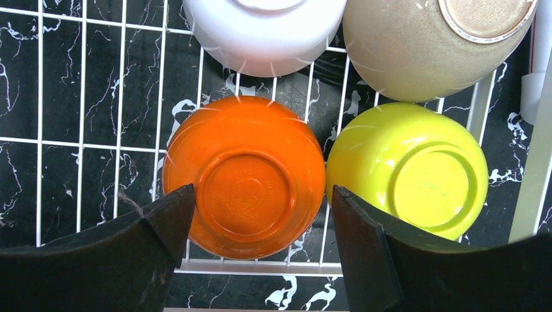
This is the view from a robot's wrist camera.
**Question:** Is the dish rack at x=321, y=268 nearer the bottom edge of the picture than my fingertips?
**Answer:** Yep

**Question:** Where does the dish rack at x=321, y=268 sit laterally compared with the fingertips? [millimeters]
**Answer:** 52 mm to the right

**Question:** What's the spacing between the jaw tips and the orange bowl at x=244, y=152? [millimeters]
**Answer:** 23 mm

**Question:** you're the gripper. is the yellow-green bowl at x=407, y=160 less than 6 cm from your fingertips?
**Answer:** Nope

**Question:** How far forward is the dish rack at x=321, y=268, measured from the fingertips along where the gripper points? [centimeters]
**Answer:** 1.2 cm

